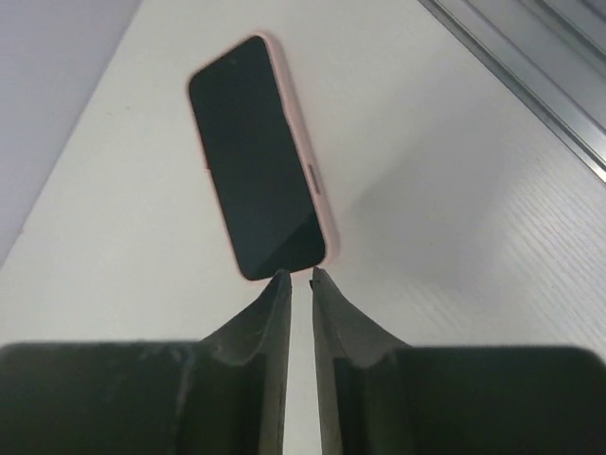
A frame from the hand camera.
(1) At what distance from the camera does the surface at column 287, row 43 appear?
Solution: 22.5 centimeters
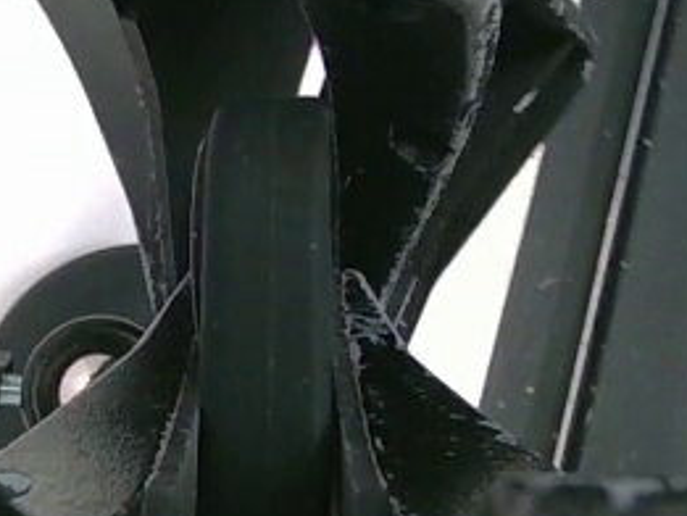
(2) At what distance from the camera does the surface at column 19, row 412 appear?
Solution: 33.5 centimeters
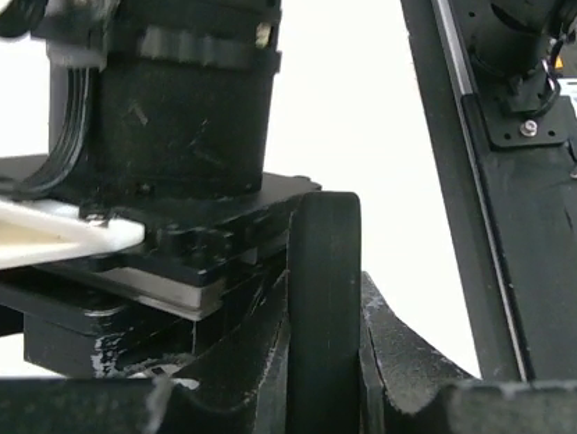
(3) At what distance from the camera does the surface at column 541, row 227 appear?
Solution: 42.3 centimeters
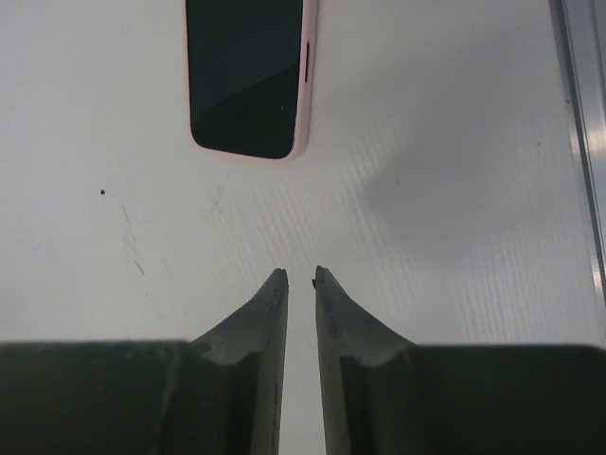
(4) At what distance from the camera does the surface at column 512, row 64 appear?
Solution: 15.9 centimeters
